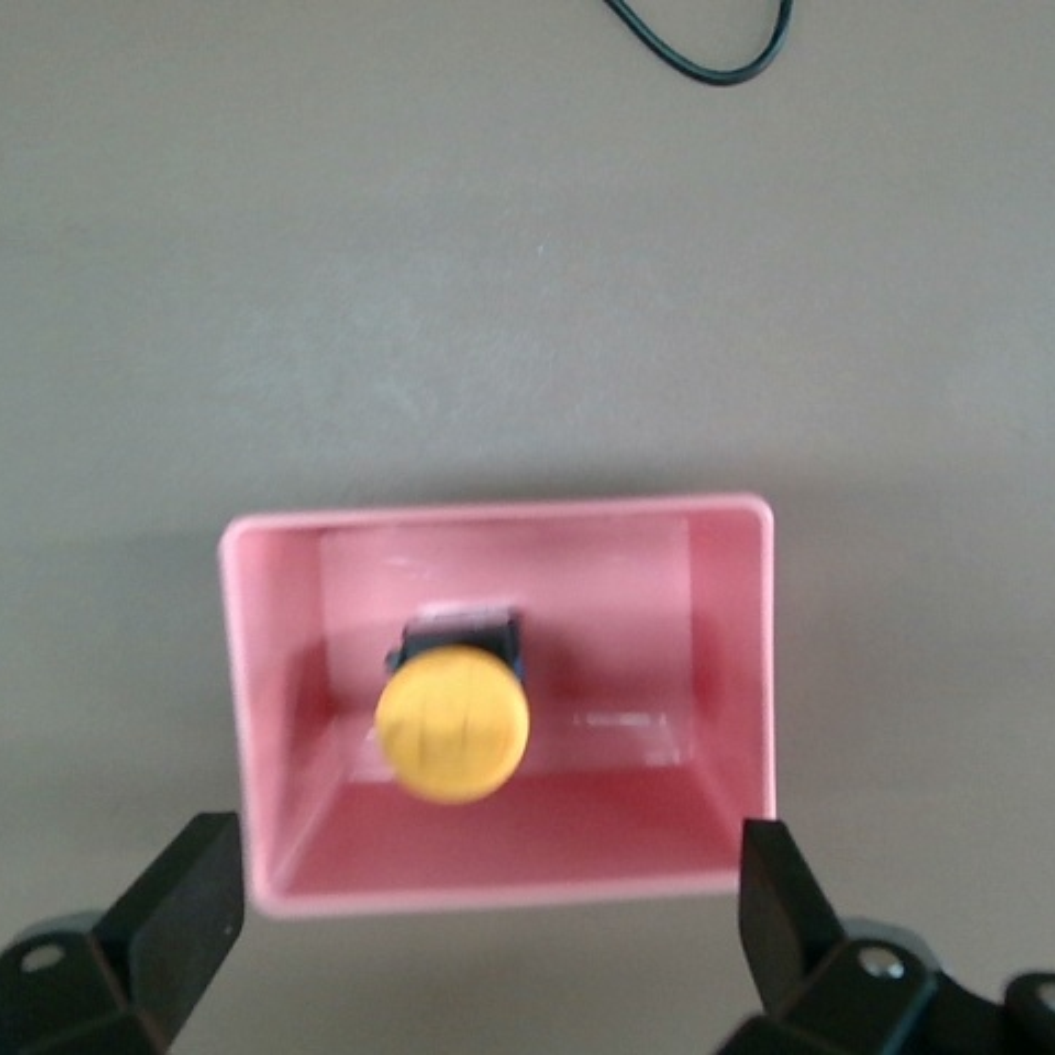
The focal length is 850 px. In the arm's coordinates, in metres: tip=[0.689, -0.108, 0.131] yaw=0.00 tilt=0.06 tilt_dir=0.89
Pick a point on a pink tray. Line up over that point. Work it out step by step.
Pink tray: pixel (640, 594)
Spot straight below the gripper: (502, 751)
Gap right in the picture ≈ 0.047 m
Gap up in the picture ≈ 0.028 m
Picture right, in the arm's axes = (cos(yaw), sin(yaw)) = (cos(0.00), sin(0.00)) = (1.000, 0.000)
Picture up, in the arm's axes = (-sin(yaw), cos(yaw)) = (0.000, 1.000)
Move = gap right × picture right + gap up × picture up = 0.047 × (1.000, 0.000) + 0.028 × (0.000, 1.000) = (0.047, 0.028) m
Goal = tip + move = (0.689, -0.108) + (0.047, 0.028) = (0.736, -0.080) m
Length of the move = √(0.047² + 0.028²) = 0.055 m
Lined up to begin with (within 0.02 m)? 0.055 ≥ 0.02, so no
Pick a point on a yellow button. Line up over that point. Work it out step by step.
Yellow button: pixel (453, 715)
Spot straight below the gripper: (502, 751)
Gap right in the picture ≈ -0.012 m
Gap up in the picture ≈ 0.010 m
Picture right, in the arm's axes = (cos(yaw), sin(yaw)) = (cos(0.00), sin(0.00)) = (1.000, 0.000)
Picture up, in the arm's axes = (-sin(yaw), cos(yaw)) = (0.000, 1.000)
Move = gap right × picture right + gap up × picture up = -0.012 × (1.000, 0.000) + 0.010 × (0.000, 1.000) = (-0.012, 0.010) m
Goal = tip + move = (0.689, -0.108) + (-0.012, 0.010) = (0.677, -0.098) m
Length of the move = √((-0.012)² + 0.010²) = 0.016 m
Lined up to begin with (within 0.02 m)? 0.016 < 0.02, so yes
